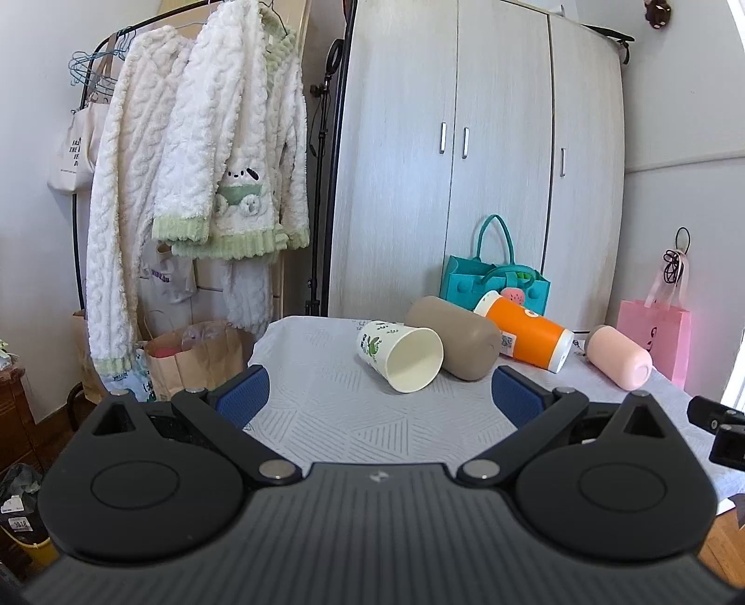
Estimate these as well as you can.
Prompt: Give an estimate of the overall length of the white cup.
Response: 91 mm or so.

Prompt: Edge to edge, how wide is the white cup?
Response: 62 mm, roughly.

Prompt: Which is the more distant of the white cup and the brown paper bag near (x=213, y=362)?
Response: It would be the brown paper bag.

